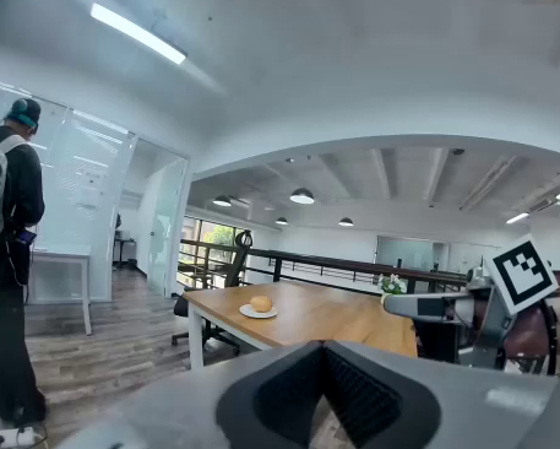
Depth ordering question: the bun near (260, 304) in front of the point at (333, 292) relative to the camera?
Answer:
yes
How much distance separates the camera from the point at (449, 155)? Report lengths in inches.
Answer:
117.0 in
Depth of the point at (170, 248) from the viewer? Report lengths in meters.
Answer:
2.964 m
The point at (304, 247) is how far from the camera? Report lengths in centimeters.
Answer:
698.8 cm
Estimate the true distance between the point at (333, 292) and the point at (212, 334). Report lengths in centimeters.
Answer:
120.0 cm
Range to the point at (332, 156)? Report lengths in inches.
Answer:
172.3 in
